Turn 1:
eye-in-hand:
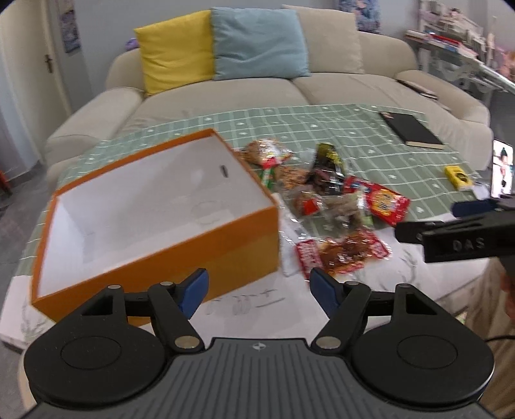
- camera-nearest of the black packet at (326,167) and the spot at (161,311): The spot at (161,311).
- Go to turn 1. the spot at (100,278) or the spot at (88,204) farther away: The spot at (88,204).
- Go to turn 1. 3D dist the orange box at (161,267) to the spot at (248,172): 5.6 inches.
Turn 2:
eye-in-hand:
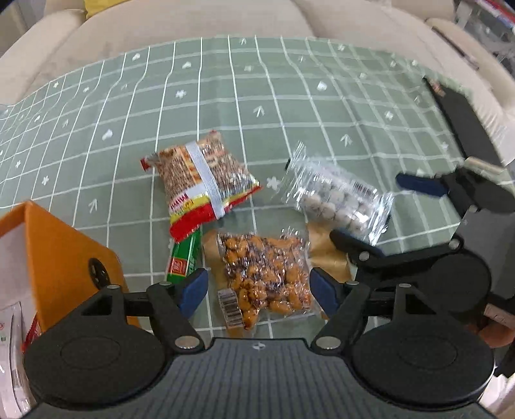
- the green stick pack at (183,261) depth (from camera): 6.8 inches.
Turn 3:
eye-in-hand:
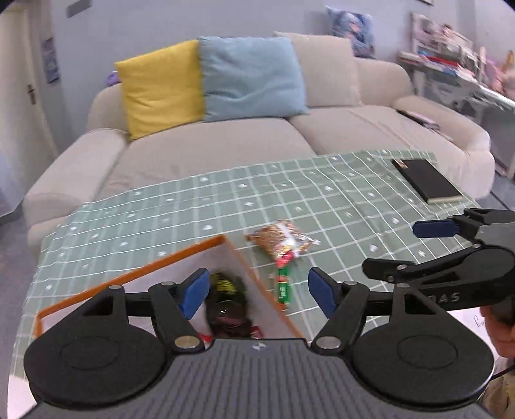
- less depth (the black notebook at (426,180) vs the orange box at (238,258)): The orange box.
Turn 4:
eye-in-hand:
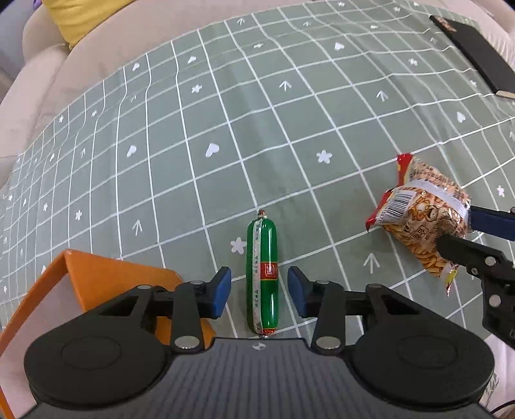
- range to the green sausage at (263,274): 6.3 inches.
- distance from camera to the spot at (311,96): 8.7 inches.
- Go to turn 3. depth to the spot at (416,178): 21.3 inches.
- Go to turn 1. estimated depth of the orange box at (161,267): 8.1 inches.
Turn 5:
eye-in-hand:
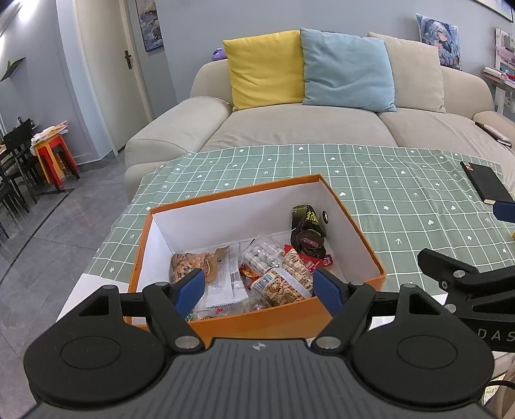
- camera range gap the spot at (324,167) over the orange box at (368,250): 14.1 inches.
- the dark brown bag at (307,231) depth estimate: 15.9 inches.
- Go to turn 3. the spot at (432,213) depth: 17.6 inches.
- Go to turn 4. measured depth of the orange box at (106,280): 4.0 inches.
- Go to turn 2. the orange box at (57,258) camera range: 3.8 inches.
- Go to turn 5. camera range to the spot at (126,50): 77.4 inches.
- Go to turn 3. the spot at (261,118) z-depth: 36.1 inches.
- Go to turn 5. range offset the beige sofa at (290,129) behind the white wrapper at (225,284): 18.4 inches.
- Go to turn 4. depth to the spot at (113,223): 8.7 inches.
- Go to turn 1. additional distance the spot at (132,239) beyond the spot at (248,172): 3.3 inches.
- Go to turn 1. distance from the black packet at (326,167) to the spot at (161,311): 14.4 inches.
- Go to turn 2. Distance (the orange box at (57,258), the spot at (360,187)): 10.1 inches.
